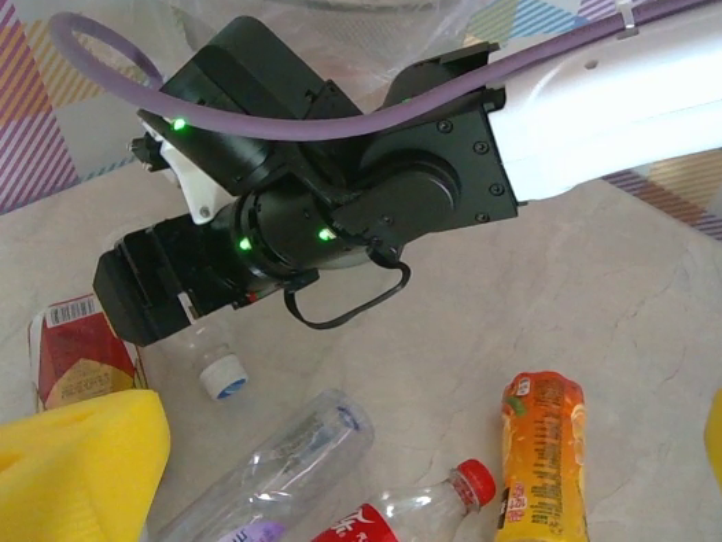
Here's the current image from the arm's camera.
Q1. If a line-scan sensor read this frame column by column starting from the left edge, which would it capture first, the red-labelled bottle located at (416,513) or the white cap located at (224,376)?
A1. the white cap

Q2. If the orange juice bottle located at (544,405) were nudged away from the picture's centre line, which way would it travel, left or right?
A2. right

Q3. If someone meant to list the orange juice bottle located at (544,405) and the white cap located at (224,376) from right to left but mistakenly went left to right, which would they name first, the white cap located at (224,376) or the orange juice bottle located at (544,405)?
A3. the white cap

